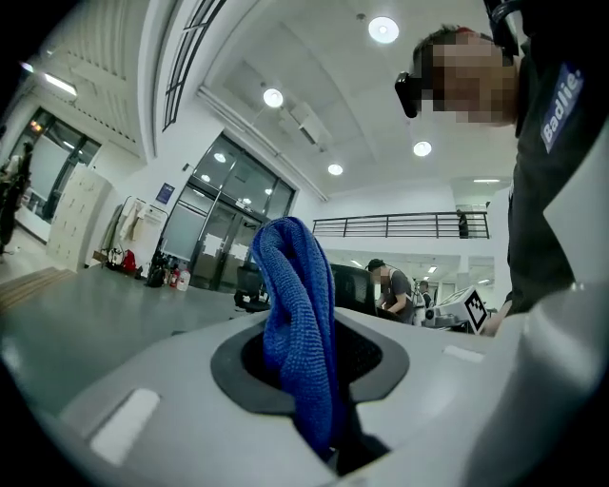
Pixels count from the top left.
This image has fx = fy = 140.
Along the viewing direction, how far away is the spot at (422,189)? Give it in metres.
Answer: 3.676 metres
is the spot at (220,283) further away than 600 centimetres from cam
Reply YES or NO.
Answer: NO
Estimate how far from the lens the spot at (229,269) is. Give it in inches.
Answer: 148.1 inches
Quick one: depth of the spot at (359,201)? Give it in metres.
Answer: 5.000 metres
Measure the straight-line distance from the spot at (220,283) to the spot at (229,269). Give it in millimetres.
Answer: 481 millimetres
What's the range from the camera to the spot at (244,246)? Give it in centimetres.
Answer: 411.4 centimetres
